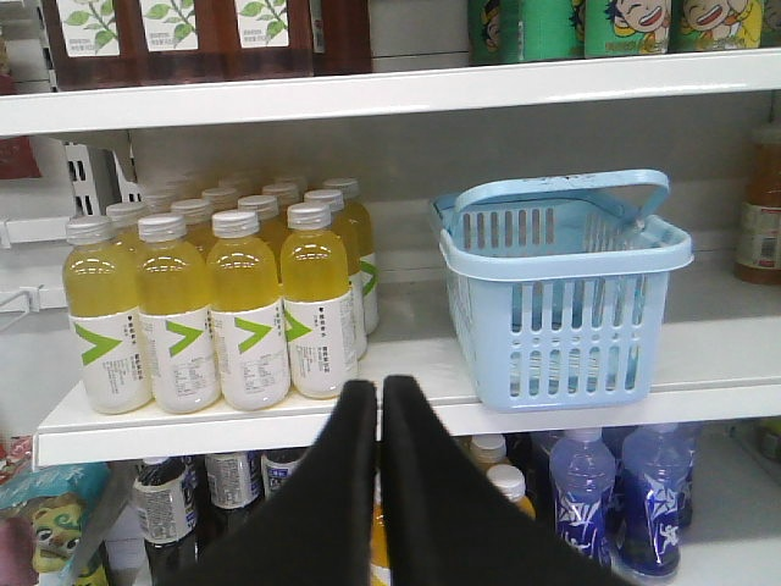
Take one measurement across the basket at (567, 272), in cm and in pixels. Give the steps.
Real span ~ 20.3 cm
Edge pixels: (558, 177), (581, 407)
Apparent span = sqrt((581 - 558)**2 + (407 - 177)**2) = 231 px
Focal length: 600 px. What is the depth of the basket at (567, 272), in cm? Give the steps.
Depth = focal length * real span / apparent span = 600 * 20.3 / 231 = 52.7 cm
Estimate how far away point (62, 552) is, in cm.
69.9
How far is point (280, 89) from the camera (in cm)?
46.7
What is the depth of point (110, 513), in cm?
85.9
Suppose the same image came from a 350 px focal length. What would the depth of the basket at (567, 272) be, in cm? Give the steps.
Depth = focal length * real span / apparent span = 350 * 20.3 / 231 = 30.8 cm
